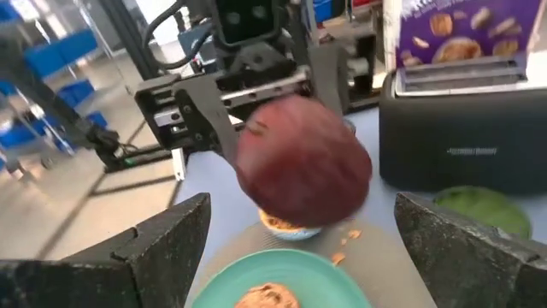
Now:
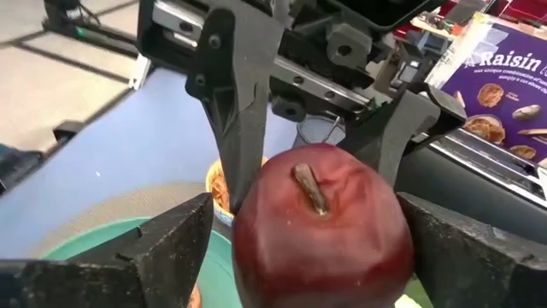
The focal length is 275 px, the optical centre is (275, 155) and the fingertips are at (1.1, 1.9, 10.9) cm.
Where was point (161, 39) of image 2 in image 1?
[173, 135]
